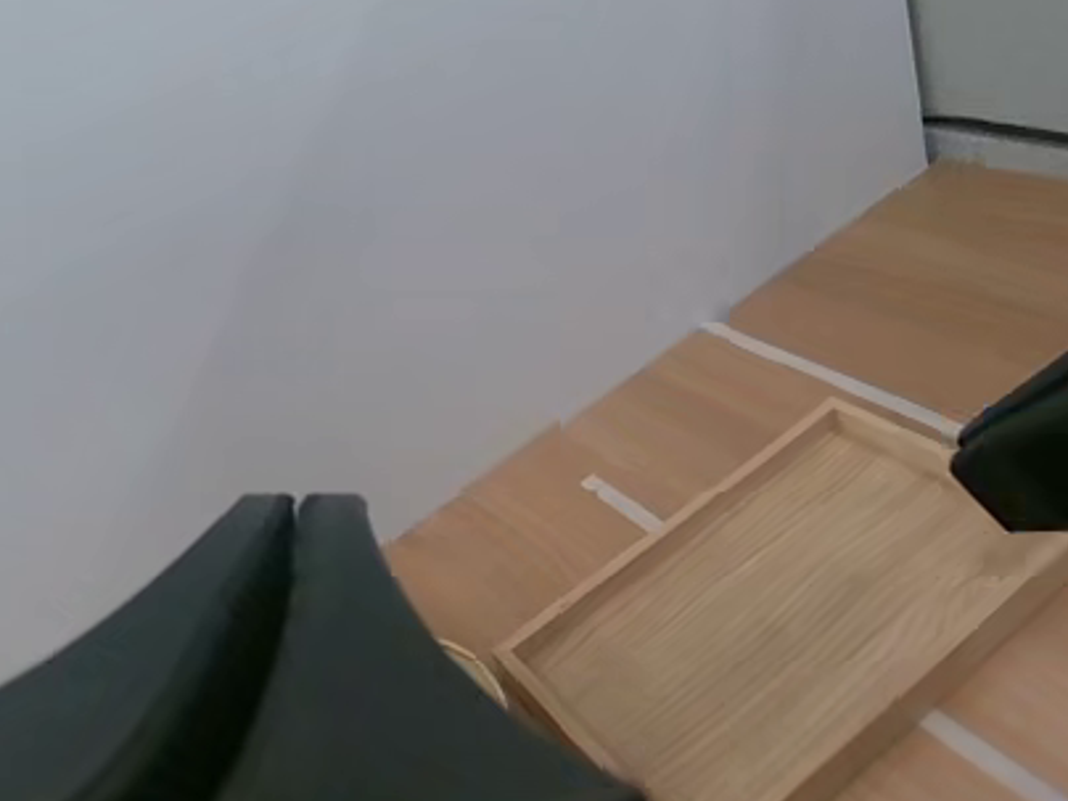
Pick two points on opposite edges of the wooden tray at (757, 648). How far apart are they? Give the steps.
Real size ≈ 16.1 cm
Edge pixels: (701, 501), (908, 728)
Size in pixels = √((908 − 701)² + (728 − 501)²) = 307 px
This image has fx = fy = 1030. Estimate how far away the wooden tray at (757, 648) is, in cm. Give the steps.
Depth = focal length × real size / size in pixels = 1030 × 16.1 / 307 = 54.0 cm
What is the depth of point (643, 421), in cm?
69.4
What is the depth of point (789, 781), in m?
0.430
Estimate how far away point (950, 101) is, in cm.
80.7
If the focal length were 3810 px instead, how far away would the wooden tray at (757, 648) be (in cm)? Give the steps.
Depth = focal length × real size / size in pixels = 3810 × 16.1 / 307 = 199.8 cm
